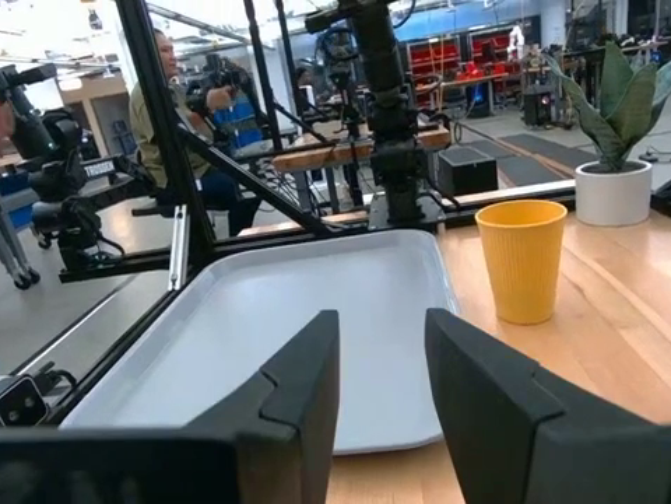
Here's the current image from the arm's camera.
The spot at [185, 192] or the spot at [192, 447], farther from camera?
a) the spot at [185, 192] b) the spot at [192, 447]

a

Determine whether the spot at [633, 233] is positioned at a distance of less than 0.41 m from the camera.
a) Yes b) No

b

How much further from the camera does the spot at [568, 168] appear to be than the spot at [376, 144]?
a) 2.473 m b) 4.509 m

a

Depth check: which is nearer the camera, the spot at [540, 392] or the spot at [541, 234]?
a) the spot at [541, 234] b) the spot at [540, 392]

b

